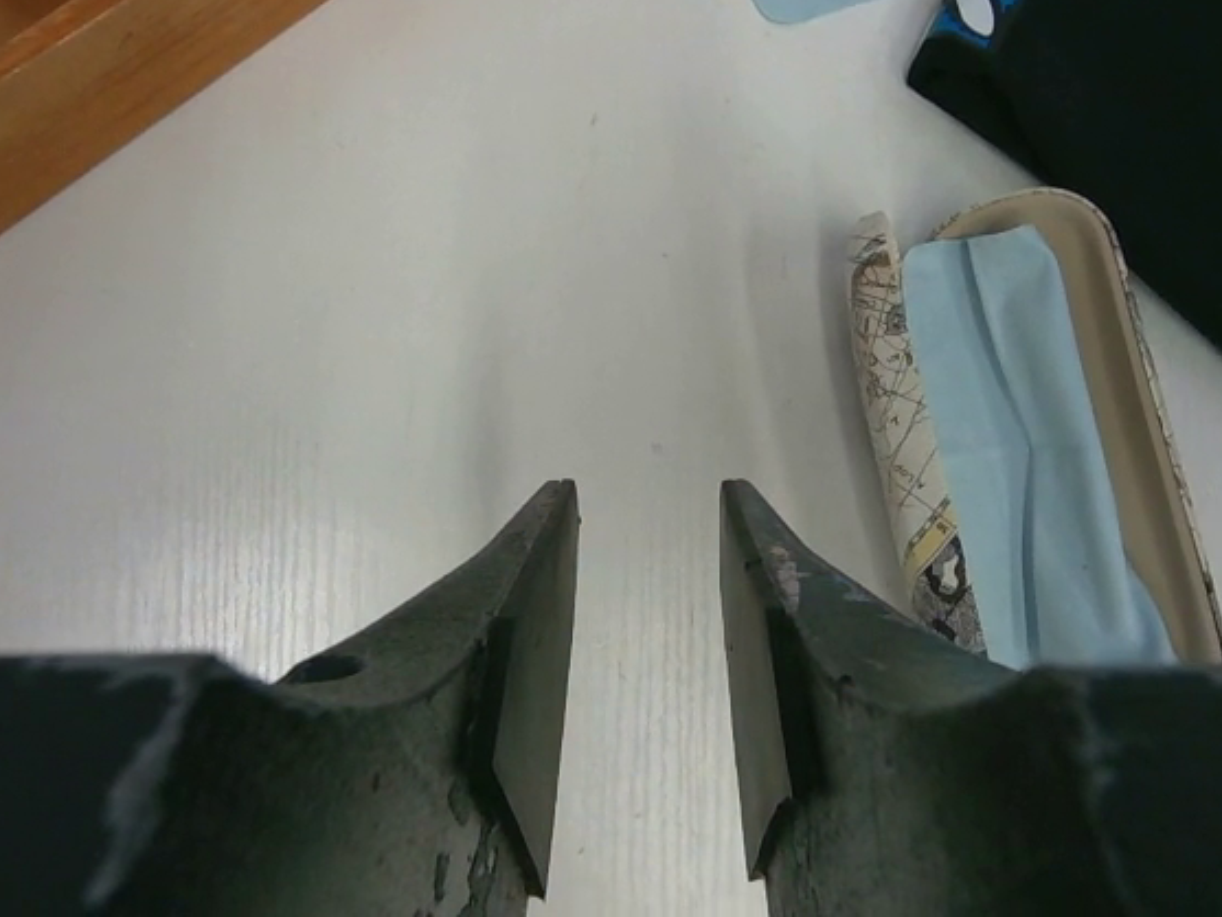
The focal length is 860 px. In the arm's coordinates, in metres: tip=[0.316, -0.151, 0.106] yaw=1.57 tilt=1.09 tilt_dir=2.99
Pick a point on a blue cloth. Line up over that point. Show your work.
Blue cloth: pixel (1062, 597)
Where the gripper would land: (558, 519)
Error right in the picture ≈ 0.141 m
Error up in the picture ≈ -0.023 m
Picture right, in the arm's axes = (cos(yaw), sin(yaw)) = (cos(1.57), sin(1.57)) = (0.001, 1.000)
Picture up, in the arm's axes = (-sin(yaw), cos(yaw)) = (-1.000, 0.001)
Move = error right × picture right + error up × picture up = 0.141 × (0.001, 1.000) + (-0.023) × (-1.000, 0.001) = (0.023, 0.141) m
New position = tip + move = (0.316, -0.151) + (0.023, 0.141) = (0.339, -0.010) m
Distance to move = √(0.023² + 0.141²) = 0.143 m
Lined up before moving (within 0.02 m)? 0.143 ≥ 0.02, so no
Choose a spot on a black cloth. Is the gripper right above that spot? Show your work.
Black cloth: pixel (1155, 55)
Where the gripper would land: (558, 519)
Error right in the picture ≈ 0.197 m
Error up in the picture ≈ 0.156 m
Picture right, in the arm's axes = (cos(yaw), sin(yaw)) = (cos(1.57), sin(1.57)) = (0.001, 1.000)
Picture up, in the arm's axes = (-sin(yaw), cos(yaw)) = (-1.000, 0.001)
Move = error right × picture right + error up × picture up = 0.197 × (0.001, 1.000) + 0.156 × (-1.000, 0.001) = (-0.156, 0.197) m
New position = tip + move = (0.316, -0.151) + (-0.156, 0.197) = (0.160, 0.046) m
Distance to move = √((-0.156)² + 0.197²) = 0.251 m
Lined up (within 0.02 m)? 0.251 ≥ 0.02, so no
